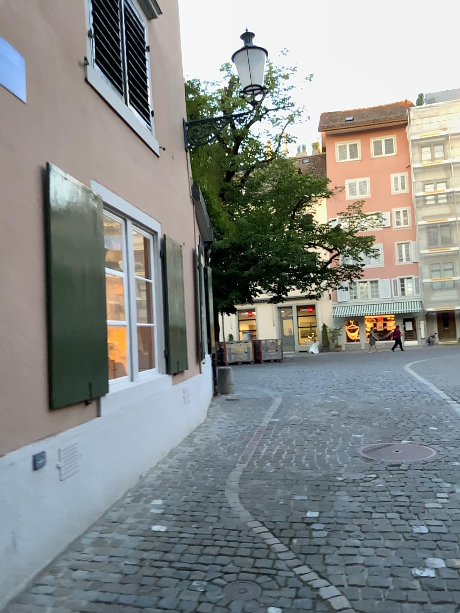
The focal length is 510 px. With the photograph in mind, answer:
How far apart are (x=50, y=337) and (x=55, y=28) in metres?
2.06

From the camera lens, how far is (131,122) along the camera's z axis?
4.81 m

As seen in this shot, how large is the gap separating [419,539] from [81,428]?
2.18 metres

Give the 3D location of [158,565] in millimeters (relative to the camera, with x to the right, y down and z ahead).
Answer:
(-389, 1456, 2803)

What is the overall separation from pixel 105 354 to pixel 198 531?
145 cm

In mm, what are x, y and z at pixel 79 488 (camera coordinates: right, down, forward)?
(-946, 1191, 3225)

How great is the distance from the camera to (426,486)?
3826 millimetres

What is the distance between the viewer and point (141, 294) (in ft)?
16.0

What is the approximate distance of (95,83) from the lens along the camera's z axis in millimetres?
4051

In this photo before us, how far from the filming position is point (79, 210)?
3447 millimetres

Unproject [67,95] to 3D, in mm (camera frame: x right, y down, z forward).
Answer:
(-1104, -1392, 3486)

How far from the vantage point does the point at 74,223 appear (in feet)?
11.0

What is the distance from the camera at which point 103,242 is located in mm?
3900

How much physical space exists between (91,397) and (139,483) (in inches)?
42.3

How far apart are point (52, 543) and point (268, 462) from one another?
226 cm

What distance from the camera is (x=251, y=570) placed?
2725 mm

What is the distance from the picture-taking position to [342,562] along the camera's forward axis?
2762mm

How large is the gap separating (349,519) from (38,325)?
2287 mm
